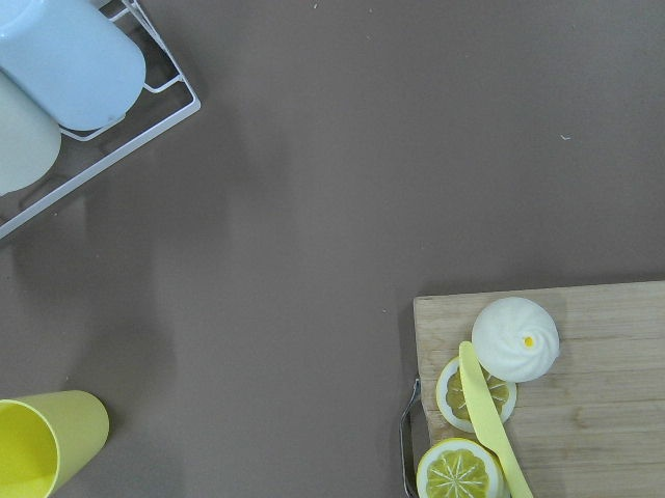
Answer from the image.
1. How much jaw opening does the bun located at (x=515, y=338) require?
5.6 centimetres
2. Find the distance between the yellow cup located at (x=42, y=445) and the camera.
37.5 centimetres
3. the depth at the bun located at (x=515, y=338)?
32.3 centimetres
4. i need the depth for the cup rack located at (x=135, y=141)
40.5 centimetres
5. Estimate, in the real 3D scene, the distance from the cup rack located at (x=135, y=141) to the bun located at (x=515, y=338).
33.5 centimetres
